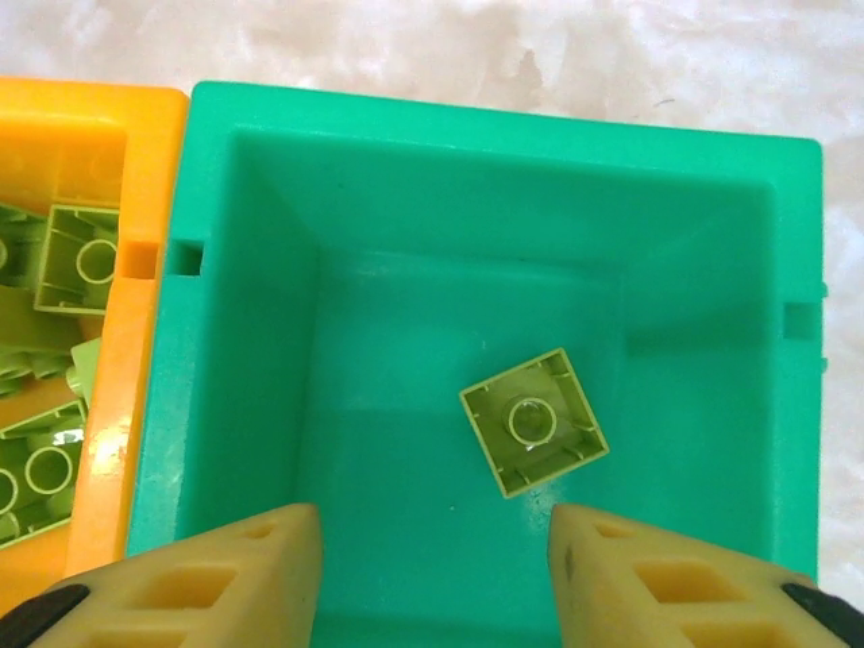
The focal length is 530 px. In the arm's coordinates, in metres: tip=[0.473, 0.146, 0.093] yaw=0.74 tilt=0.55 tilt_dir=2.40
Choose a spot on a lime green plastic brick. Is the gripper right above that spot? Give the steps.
Lime green plastic brick: pixel (22, 228)
Spot straight below the gripper: (446, 463)
Offset right in the image ~ -0.134 m
Offset up in the image ~ 0.075 m
Image right, in the arm's axes = (cos(yaw), sin(yaw)) = (cos(0.74), sin(0.74)) = (0.738, 0.674)
Image up, in the arm's axes = (-sin(yaw), cos(yaw)) = (-0.674, 0.738)
Move = offset right * image right + offset up * image up = -0.134 * (0.738, 0.674) + 0.075 * (-0.674, 0.738) = (-0.149, -0.035) m
Target = tip + move = (0.473, 0.146) + (-0.149, -0.035) = (0.324, 0.111) m
Length of the move = sqrt((-0.149)**2 + (-0.035)**2) = 0.153 m
Lined up (within 0.02 m)? 0.153 >= 0.02, so no
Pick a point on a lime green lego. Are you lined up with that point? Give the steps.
Lime green lego: pixel (532, 419)
Spot straight below the gripper: (446, 463)
Offset right in the image ~ 0.026 m
Offset up in the image ~ 0.015 m
Image right, in the arm's axes = (cos(yaw), sin(yaw)) = (cos(0.74), sin(0.74)) = (0.738, 0.674)
Image up, in the arm's axes = (-sin(yaw), cos(yaw)) = (-0.674, 0.738)
Move = offset right * image right + offset up * image up = 0.026 * (0.738, 0.674) + 0.015 * (-0.674, 0.738) = (0.009, 0.029) m
Target = tip + move = (0.473, 0.146) + (0.009, 0.029) = (0.482, 0.175) m
Length of the move = sqrt(0.009**2 + 0.029**2) = 0.030 m
Lined up (within 0.02 m)? 0.030 >= 0.02, so no
